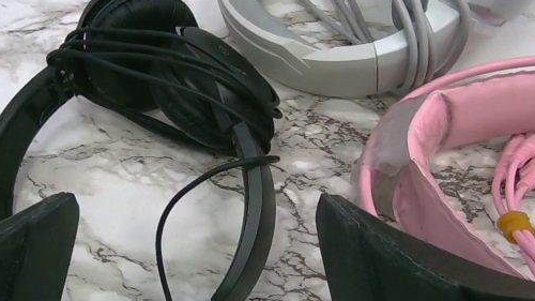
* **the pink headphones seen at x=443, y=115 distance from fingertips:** 12.5 centimeters
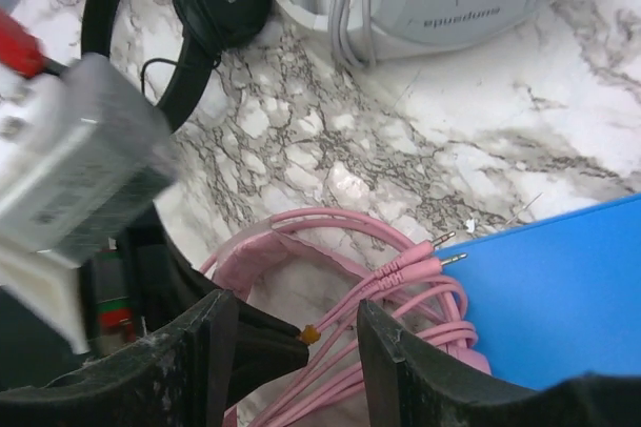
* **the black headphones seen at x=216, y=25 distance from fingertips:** 22.3 centimeters
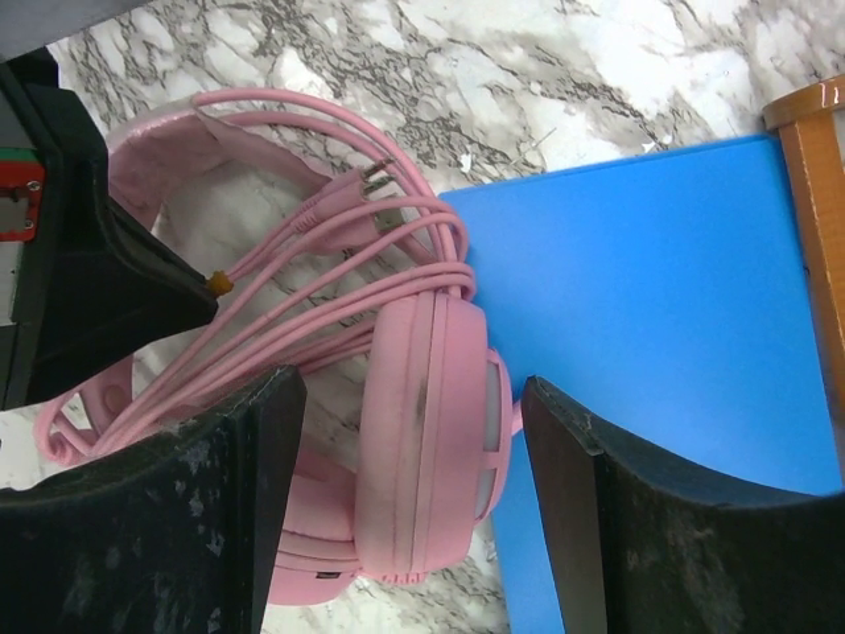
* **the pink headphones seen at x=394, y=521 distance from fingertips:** 4.3 centimeters
